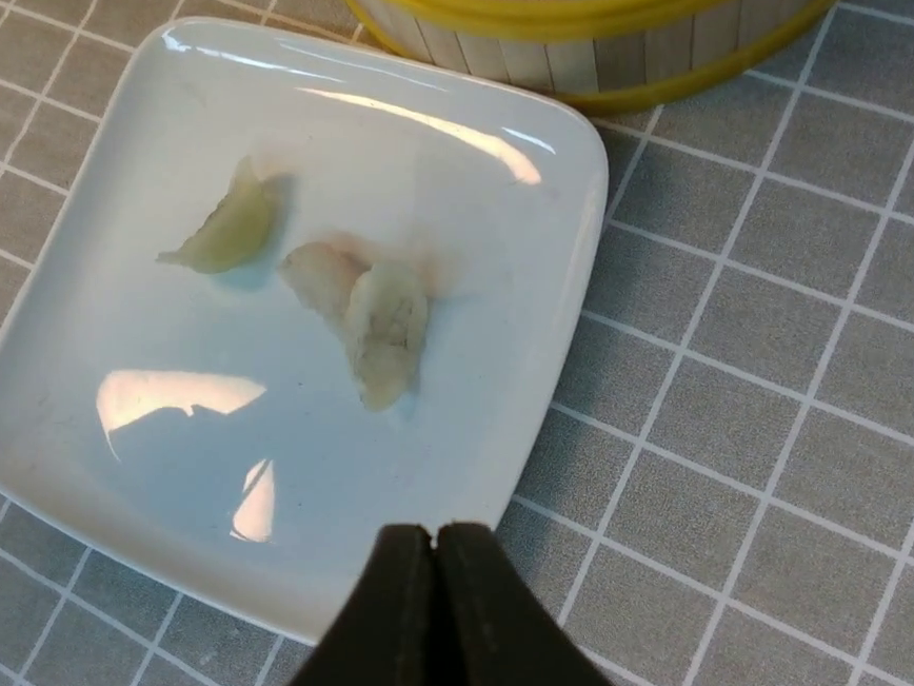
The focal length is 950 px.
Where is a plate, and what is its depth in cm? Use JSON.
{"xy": [55, 374], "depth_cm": 42.7}
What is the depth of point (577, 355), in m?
0.376
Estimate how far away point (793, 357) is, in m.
0.355
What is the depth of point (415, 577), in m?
0.098
